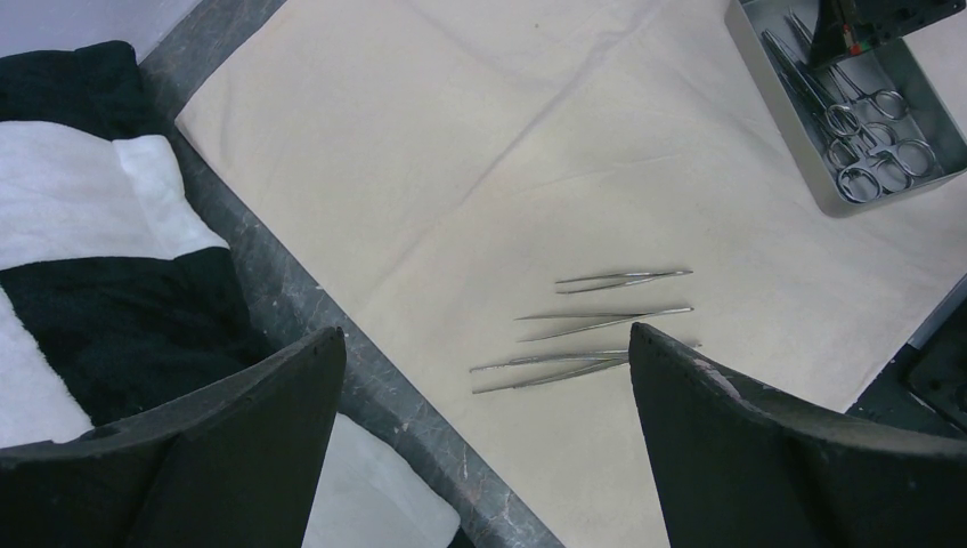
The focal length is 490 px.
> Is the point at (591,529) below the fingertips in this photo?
Yes.
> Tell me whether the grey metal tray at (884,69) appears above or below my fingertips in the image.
Above.
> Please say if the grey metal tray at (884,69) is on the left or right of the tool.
Right.
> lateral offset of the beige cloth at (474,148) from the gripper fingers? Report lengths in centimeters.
Left 1.0 centimetres.
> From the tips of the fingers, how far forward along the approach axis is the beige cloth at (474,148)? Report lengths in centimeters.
27.3 centimetres.
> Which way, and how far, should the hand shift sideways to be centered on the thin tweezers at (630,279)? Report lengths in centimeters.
Right 10.9 centimetres.
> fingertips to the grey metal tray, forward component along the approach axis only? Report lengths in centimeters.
27.6 centimetres.
